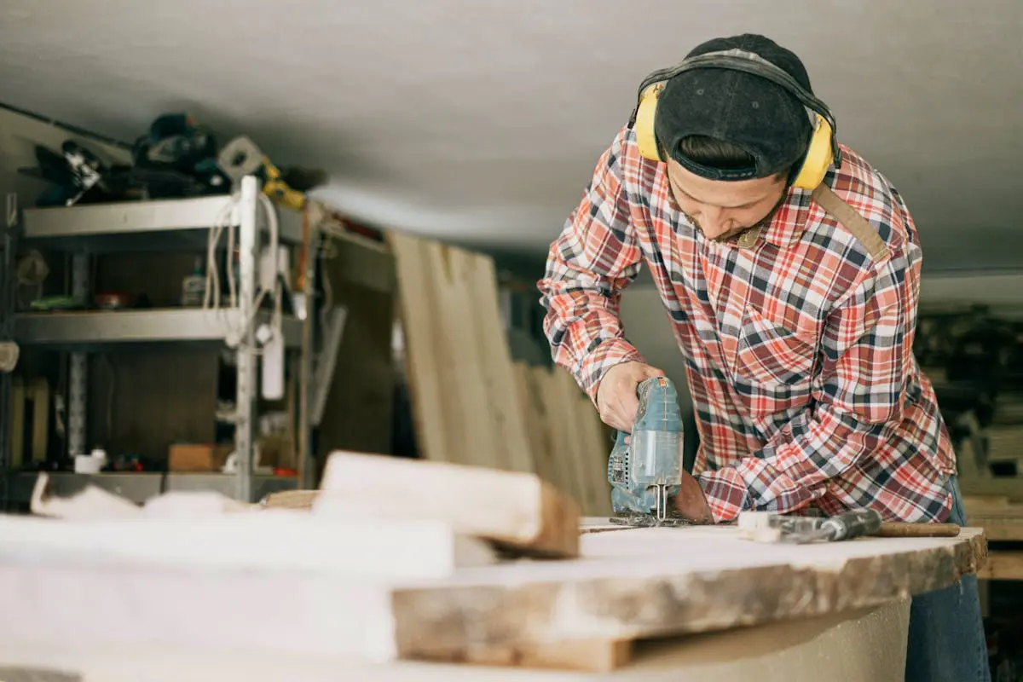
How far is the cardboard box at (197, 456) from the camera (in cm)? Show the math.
Endpoints: (168, 451), (233, 451)
Actual size: about 25.0 cm
Apparent size = 233 - 168 = 65 px
Focal length: about 1050 px
Depth = focal length * actual size / apparent size = 1050 * 25.0 / 65 = 403.8 cm
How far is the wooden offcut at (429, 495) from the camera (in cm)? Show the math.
Endpoints: (323, 473), (579, 522)
Actual size: about 22.5 cm
Apparent size = sqrt((579 - 323)^2 + (522 - 473)^2) = 261 px
Depth = focal length * actual size / apparent size = 1050 * 22.5 / 261 = 90.5 cm
